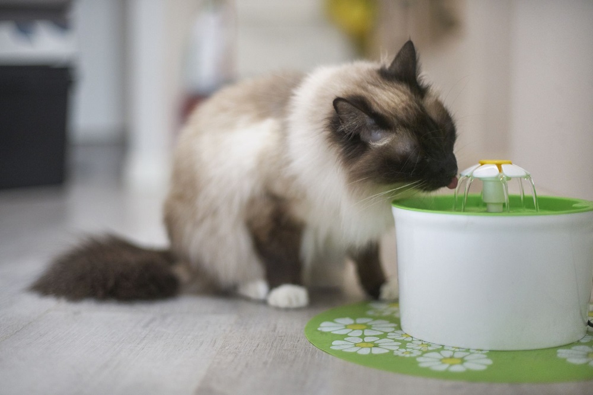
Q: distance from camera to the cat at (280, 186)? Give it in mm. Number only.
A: 918
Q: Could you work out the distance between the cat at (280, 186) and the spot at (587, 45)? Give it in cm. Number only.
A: 36.3
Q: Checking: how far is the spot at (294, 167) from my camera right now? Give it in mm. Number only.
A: 897
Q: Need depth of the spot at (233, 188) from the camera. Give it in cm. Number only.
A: 95.5
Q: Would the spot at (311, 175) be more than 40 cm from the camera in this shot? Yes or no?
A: Yes
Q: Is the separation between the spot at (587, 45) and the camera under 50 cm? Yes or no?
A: No
